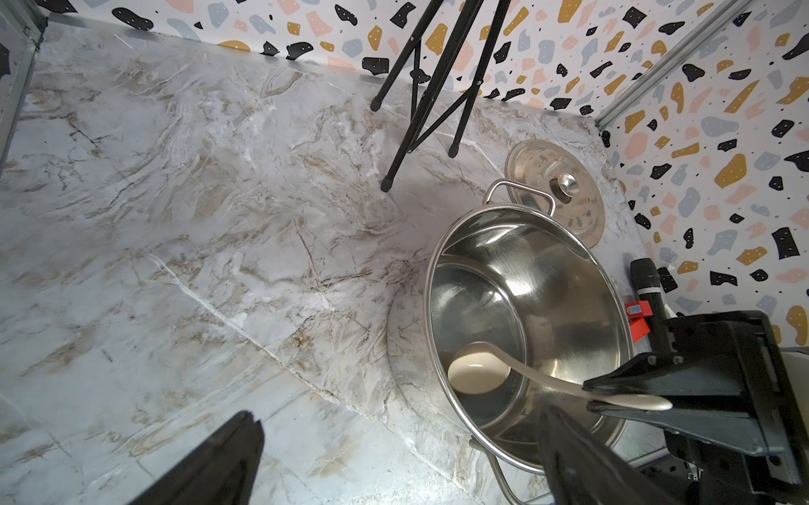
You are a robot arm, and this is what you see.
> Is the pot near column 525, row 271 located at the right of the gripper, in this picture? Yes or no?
yes
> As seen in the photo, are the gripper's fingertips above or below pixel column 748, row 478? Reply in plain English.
In the photo, the gripper's fingertips are above pixel column 748, row 478.
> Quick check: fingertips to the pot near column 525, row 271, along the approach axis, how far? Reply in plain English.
Projected onto the approach axis, the distance from the fingertips to the pot near column 525, row 271 comes to 32.7 cm.
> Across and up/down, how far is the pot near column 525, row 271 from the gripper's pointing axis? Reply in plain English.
To center the pot near column 525, row 271 on the tool axis, the gripper moves 19.6 cm right and 12.3 cm down.
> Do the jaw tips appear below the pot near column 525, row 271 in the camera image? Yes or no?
Yes.
